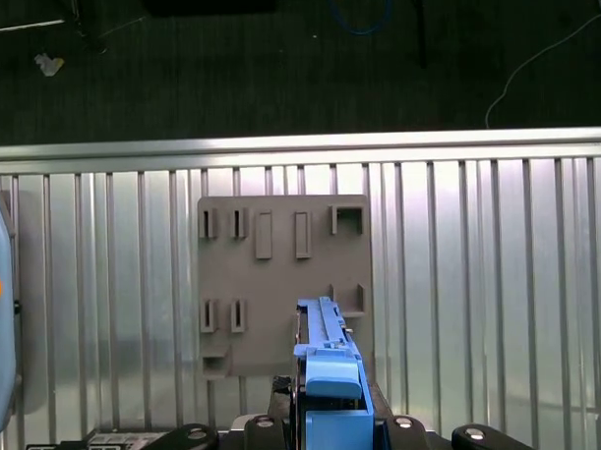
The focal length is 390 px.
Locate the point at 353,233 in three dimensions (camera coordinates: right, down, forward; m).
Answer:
(0.064, 0.010, 0.469)

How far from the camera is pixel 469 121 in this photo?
1.30m

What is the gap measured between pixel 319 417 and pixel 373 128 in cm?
126.6

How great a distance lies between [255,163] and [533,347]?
1.356 feet

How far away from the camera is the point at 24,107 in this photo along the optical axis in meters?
1.30

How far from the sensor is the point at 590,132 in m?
0.48

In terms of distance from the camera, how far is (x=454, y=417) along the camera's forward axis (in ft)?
1.55

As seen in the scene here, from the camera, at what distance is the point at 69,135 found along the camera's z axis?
130.2 centimetres

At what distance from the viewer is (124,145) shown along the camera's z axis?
48.0 centimetres

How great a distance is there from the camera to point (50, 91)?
130.3 centimetres

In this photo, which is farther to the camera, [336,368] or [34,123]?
[34,123]

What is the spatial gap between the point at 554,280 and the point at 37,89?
154.7cm

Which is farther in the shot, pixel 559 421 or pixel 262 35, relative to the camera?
pixel 262 35

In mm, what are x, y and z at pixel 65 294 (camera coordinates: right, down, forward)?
(-292, 86, 478)

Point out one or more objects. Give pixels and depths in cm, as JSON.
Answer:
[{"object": "slatted worktop", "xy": [459, 286], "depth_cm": 47.6}, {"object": "grey plate", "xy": [283, 275], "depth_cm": 46.6}]

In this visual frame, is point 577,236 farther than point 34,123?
No

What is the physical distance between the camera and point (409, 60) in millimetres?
1299

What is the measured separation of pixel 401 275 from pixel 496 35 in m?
1.21
